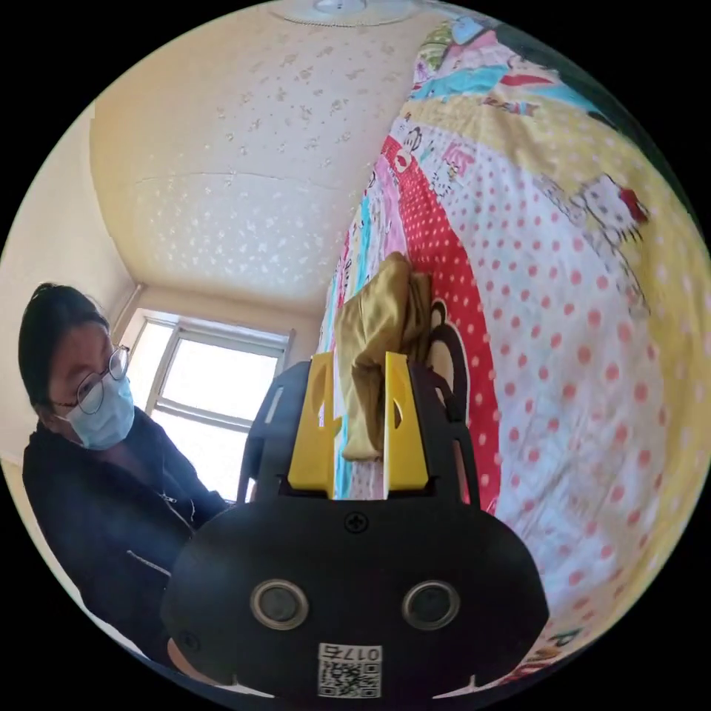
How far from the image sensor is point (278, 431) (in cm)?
7.3

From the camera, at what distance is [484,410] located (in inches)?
5.00

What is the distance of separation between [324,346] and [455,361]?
3.621 feet

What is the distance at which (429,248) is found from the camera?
235 millimetres

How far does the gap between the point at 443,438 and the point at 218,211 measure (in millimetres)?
1703

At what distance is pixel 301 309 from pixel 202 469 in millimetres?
1781

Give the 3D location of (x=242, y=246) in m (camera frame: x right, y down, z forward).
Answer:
(-0.858, -0.872, 1.307)

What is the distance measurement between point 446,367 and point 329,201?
4.209 ft

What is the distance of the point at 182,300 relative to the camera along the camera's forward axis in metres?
1.678

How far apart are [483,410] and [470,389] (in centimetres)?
2.1

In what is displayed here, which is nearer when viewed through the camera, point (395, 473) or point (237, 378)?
point (395, 473)

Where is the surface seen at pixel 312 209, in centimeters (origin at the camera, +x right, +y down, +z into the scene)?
(-25.6, -93.0, 106.3)

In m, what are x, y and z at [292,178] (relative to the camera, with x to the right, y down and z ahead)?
(-0.347, -1.025, 0.866)

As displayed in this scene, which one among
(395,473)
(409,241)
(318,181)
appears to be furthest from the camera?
(318,181)

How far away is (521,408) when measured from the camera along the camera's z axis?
99 mm

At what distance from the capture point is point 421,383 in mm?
93

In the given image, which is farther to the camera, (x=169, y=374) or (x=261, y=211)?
(x=169, y=374)

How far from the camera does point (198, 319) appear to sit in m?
1.690

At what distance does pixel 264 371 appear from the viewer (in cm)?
193.9

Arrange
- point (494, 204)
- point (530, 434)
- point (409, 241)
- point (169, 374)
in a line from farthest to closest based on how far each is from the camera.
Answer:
point (169, 374) > point (409, 241) > point (494, 204) > point (530, 434)

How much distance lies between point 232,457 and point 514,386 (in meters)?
2.007

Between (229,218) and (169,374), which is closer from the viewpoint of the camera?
(229,218)

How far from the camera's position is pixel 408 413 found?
8.1cm
